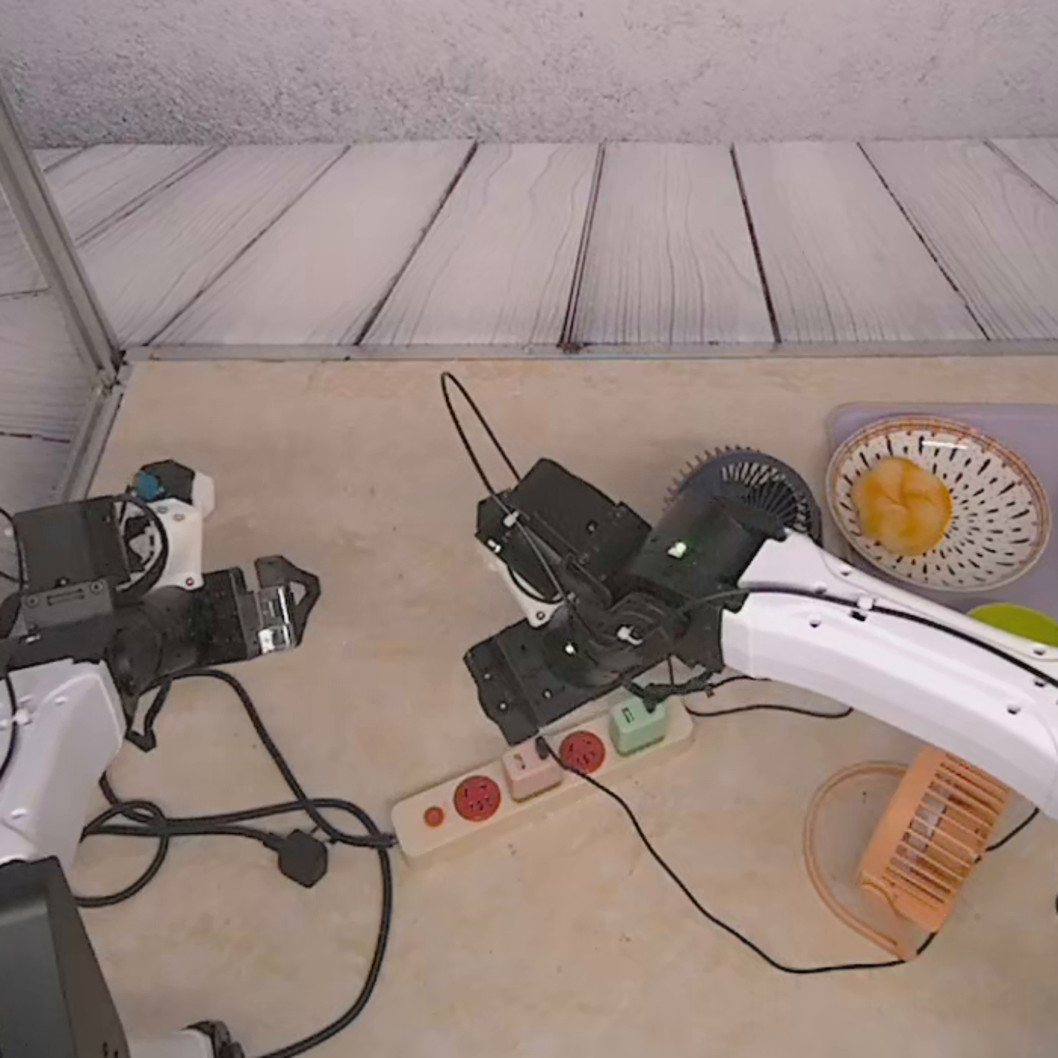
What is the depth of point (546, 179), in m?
1.11
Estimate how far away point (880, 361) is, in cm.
123.7
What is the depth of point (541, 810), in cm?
89.2
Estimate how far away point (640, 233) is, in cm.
115.2
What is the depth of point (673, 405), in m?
1.20
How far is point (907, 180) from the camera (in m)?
1.11
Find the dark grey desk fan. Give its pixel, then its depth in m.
(770, 491), 0.970 m
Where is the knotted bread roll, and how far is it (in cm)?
(903, 505), 105.4 cm
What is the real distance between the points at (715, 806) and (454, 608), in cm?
28.9
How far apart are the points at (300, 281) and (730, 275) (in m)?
0.45
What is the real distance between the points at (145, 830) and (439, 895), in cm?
23.6
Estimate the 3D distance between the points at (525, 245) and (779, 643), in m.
0.71
